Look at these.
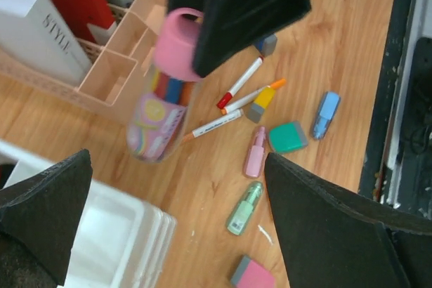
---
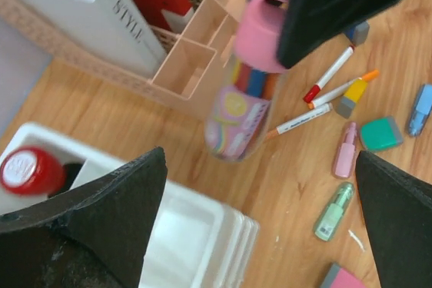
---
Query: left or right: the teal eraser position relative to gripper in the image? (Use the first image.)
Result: Right.
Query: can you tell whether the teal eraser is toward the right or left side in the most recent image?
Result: Right.
